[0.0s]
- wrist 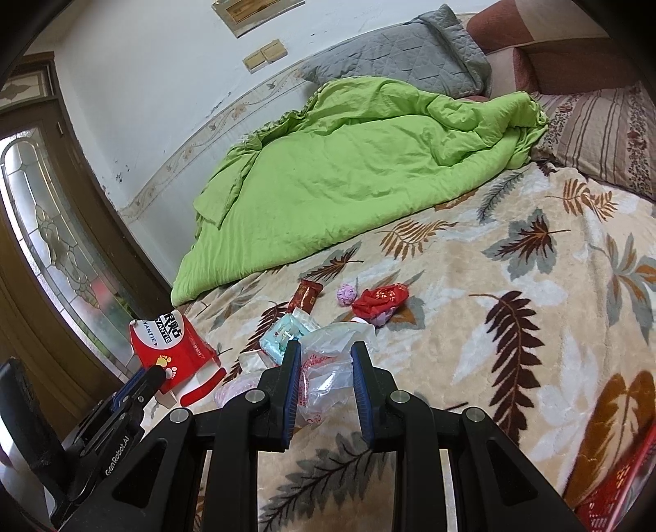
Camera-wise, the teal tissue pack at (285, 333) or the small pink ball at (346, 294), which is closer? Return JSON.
{"answer": "teal tissue pack"}
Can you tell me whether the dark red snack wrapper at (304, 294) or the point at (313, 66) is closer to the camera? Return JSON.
{"answer": "dark red snack wrapper at (304, 294)"}
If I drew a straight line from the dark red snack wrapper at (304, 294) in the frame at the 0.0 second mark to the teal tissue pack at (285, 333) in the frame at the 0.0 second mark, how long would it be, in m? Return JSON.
{"answer_m": 0.118}
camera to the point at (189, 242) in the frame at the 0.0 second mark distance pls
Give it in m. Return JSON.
{"answer_m": 1.101}
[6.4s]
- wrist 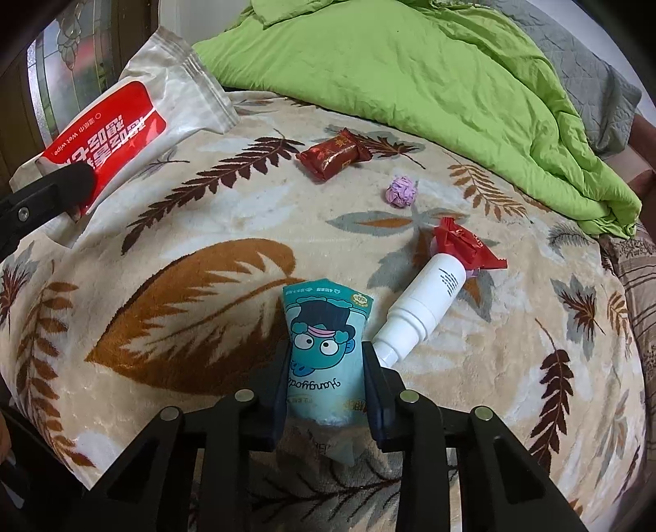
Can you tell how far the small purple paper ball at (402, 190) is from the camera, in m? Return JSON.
{"answer_m": 0.208}
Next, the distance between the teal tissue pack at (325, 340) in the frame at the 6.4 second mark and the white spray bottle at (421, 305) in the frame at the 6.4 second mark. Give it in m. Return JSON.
{"answer_m": 0.061}
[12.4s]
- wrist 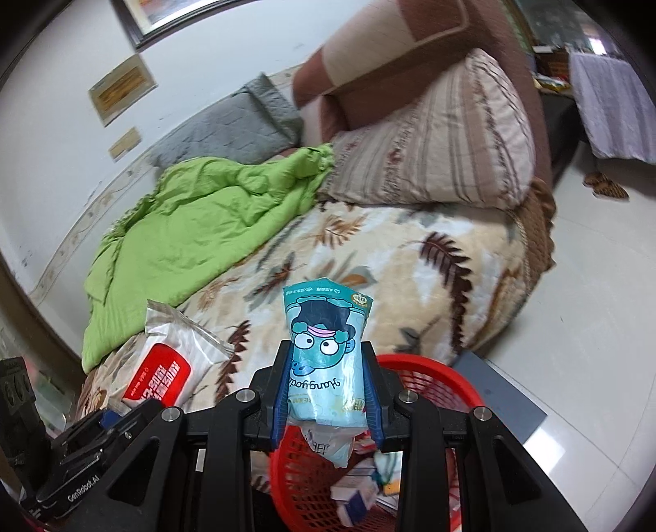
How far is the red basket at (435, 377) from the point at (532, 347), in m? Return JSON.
{"answer_m": 0.528}
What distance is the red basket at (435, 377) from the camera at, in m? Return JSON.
{"answer_m": 0.204}
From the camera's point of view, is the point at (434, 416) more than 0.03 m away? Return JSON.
{"answer": true}
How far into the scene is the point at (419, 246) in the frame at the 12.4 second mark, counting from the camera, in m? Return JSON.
{"answer_m": 0.350}
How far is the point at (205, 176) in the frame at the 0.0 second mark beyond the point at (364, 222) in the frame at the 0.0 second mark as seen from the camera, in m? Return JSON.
{"answer_m": 0.393}
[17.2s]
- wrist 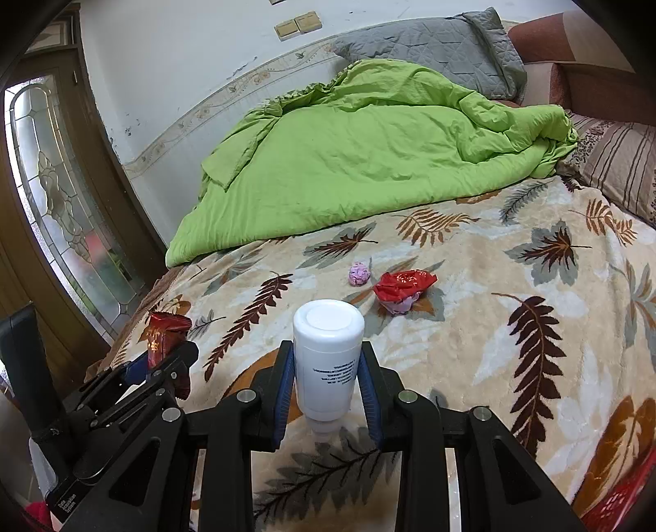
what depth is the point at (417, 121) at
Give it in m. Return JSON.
{"answer_m": 0.506}
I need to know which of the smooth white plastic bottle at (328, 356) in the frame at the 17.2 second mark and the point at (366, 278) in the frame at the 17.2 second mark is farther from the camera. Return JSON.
{"answer": "point at (366, 278) in the frame at the 17.2 second mark"}
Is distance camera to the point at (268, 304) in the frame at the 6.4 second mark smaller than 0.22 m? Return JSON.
{"answer": true}
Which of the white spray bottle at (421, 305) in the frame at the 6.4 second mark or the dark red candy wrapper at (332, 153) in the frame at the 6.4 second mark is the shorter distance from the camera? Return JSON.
{"answer": "white spray bottle"}
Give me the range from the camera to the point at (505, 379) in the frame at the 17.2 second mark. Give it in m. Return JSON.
{"answer_m": 0.151}
